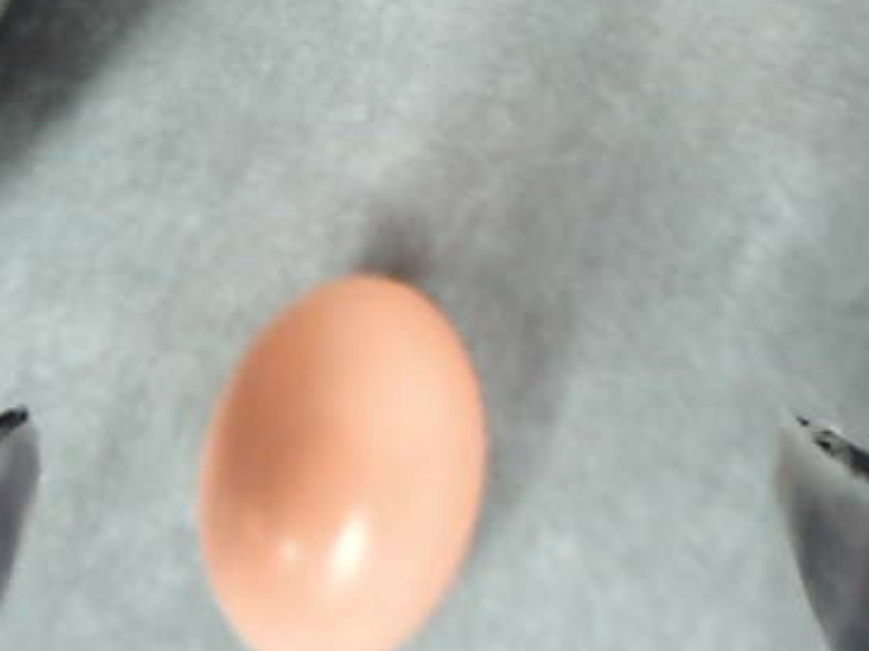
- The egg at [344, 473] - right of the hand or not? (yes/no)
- No.
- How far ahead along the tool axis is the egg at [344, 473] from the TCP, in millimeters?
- Approximately 13 millimeters.
